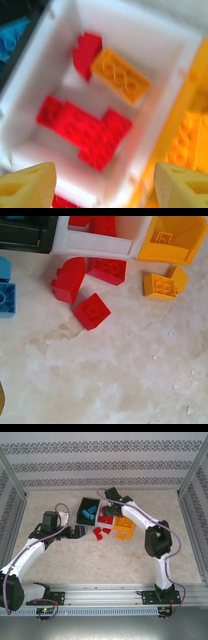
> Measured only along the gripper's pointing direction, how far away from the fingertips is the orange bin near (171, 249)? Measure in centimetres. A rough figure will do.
about 29 cm
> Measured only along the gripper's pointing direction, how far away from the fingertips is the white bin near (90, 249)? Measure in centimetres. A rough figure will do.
about 22 cm
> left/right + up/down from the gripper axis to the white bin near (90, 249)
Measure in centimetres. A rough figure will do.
left: 4 cm / up: 1 cm
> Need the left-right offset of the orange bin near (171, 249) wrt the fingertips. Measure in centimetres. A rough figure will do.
right: 8 cm
